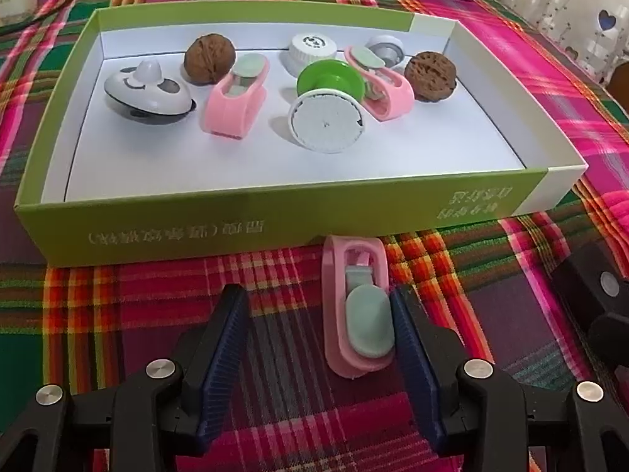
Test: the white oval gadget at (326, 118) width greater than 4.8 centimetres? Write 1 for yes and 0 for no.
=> 0
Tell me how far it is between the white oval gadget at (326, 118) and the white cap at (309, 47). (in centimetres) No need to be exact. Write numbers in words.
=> Seven centimetres
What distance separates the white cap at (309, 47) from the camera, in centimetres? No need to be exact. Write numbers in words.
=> Twenty-one centimetres
